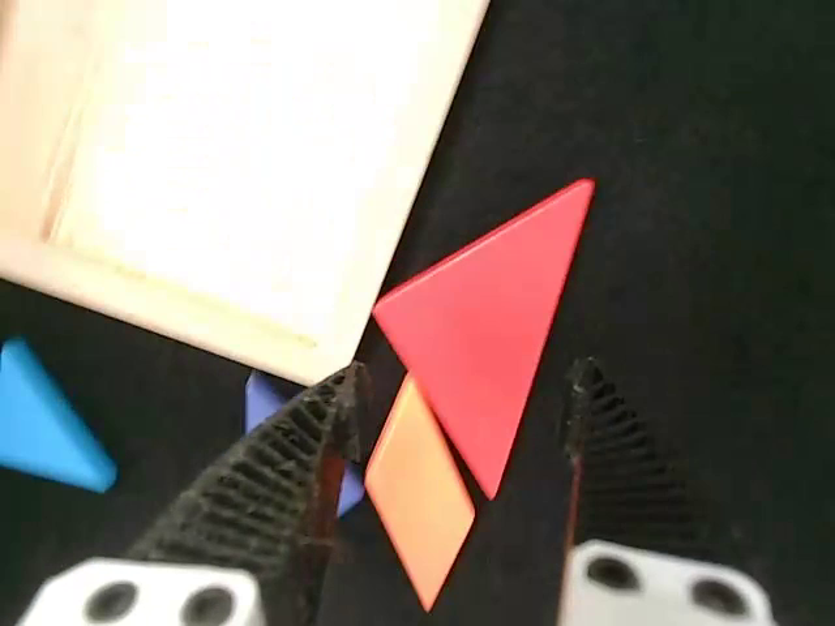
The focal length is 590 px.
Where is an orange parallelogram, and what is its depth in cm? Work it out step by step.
Pixel: (420, 496)
Endpoints: (377, 511), (459, 472)
Size in pixels = sqrt((459 - 377)^2 + (511 - 472)^2) = 91 px
True size ≈ 2.6 cm
Depth = focal length * true size / size in pixels = 590 * 2.6 / 91 = 16.9 cm
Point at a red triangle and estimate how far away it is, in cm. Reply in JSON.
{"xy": [502, 320], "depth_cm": 16.9}
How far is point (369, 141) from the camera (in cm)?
15.7
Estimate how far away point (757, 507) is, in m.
0.188
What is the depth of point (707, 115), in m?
0.162
